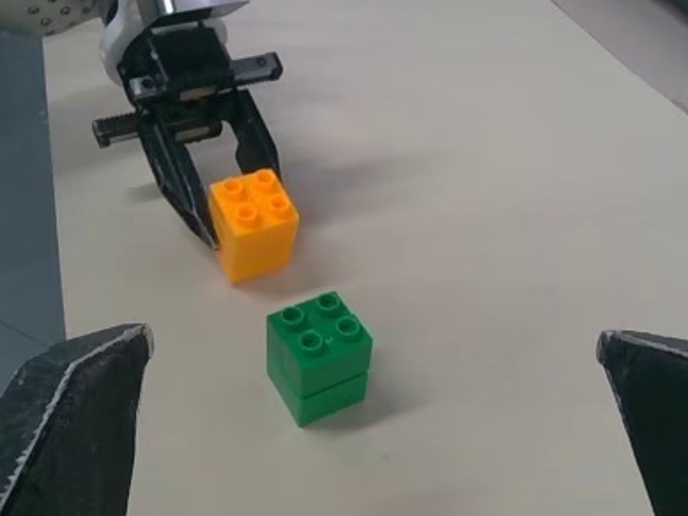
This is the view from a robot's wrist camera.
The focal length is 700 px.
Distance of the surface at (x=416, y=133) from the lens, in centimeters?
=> 42.3 cm.
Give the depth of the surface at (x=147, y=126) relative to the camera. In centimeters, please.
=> 33.4 cm.
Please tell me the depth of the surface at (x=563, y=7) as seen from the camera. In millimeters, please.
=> 573 mm.
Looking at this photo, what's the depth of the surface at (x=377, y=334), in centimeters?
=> 31.1 cm.
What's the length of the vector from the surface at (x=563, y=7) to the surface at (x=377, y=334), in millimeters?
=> 387 mm.
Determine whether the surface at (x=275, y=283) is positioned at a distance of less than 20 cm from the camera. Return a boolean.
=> False
